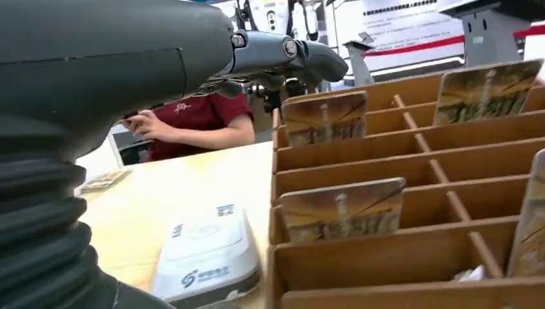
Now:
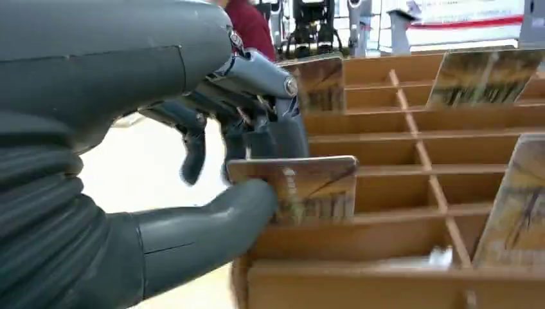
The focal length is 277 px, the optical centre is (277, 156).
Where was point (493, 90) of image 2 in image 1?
[496, 103]
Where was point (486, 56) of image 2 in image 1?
[483, 73]
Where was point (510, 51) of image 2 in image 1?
[504, 66]
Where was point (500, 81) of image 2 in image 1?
[501, 95]
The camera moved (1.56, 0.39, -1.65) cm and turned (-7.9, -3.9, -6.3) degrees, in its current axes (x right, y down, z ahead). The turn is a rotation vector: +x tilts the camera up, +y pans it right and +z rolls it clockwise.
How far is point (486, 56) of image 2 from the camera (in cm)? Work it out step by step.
Match in image 1: (483, 73)
Lens distortion: small
Without the rotation = (483, 73) rotated by (7.9, 3.9, 6.3) degrees = (536, 50)
Shift in x = 536 - 486 = 50 px
Pixels from centre = 536 - 277 = 259 px
Depth = (focal length · move right - pixels from centre · move ahead) / shift = (277 · 1.56 - 259 · (-1.65)) / 50 = (432.12 - (-427.35)) / 50 = 859.47 / 50 = 17.2 cm
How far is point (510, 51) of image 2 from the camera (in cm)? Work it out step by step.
Match in image 1: (504, 66)
Lens distortion: small
Without the rotation = (504, 66) rotated by (7.9, 3.9, 6.3) degrees = (563, 44)
Shift in x = 563 - 510 = 53 px
Pixels from centre = 563 - 277 = 286 px
Depth = (focal length · move right - pixels from centre · move ahead) / shift = (277 · 1.56 - 286 · (-1.65)) / 53 = (432.12 - (-471.9)) / 53 = 904.02 / 53 = 17.1 cm
